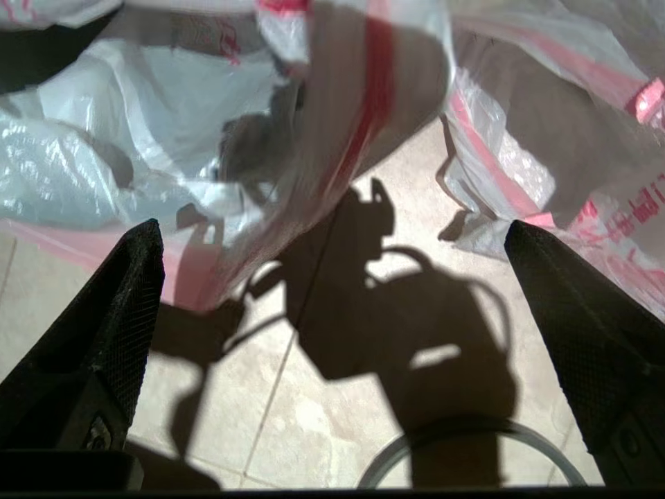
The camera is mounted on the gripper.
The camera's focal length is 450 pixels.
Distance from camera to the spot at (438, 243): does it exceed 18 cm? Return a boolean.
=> true
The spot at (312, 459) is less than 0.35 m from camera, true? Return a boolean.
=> false
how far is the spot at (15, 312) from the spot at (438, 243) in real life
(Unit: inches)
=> ~17.7 in
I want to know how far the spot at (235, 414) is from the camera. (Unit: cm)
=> ~46.1 cm
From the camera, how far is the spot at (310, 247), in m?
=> ~0.449 m
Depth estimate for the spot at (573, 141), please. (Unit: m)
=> ~0.408 m
